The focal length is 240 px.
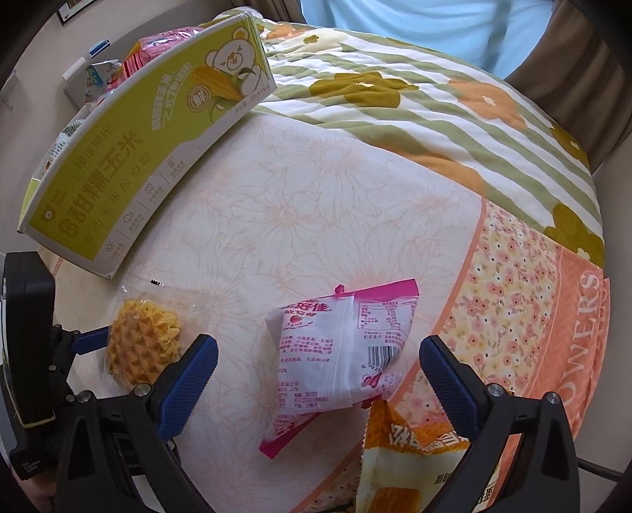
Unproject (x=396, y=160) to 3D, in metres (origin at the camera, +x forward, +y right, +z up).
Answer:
(0.174, 0.064, 0.087)

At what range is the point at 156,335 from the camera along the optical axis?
12.7 cm

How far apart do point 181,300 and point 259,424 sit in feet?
0.325

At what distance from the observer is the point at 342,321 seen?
0.106 meters

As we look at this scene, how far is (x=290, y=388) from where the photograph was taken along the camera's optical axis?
85 mm

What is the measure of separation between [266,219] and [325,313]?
0.086m

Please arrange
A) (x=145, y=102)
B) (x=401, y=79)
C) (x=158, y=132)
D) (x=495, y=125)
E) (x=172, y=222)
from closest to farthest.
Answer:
1. (x=145, y=102)
2. (x=158, y=132)
3. (x=172, y=222)
4. (x=495, y=125)
5. (x=401, y=79)

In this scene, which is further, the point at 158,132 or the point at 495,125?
the point at 495,125

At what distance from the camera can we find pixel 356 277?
144 millimetres

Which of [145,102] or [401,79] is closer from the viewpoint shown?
[145,102]

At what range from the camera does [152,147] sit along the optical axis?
0.135 meters

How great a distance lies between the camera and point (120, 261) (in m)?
0.160

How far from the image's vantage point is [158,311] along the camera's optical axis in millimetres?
138

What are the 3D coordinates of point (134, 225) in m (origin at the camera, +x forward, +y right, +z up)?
(0.158, -0.150, 0.036)

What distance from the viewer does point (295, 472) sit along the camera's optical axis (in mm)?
105

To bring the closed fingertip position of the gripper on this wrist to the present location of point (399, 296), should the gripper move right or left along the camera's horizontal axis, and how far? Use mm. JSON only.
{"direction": "right", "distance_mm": 43}

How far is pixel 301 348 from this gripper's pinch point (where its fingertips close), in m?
0.034

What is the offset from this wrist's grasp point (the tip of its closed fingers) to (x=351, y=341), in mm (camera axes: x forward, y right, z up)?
(-33, 13, 7)

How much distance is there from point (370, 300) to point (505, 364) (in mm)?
108

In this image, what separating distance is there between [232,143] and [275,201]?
0.302ft

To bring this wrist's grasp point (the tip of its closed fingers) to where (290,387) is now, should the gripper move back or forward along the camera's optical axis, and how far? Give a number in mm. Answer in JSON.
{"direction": "back", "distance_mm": 44}

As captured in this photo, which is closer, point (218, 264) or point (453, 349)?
point (453, 349)

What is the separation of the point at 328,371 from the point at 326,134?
0.186 metres

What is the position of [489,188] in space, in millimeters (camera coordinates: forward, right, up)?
(328, 303, 142)

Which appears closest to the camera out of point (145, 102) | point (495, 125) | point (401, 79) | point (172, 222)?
point (145, 102)

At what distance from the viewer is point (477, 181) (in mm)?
335

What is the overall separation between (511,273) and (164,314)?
0.246m
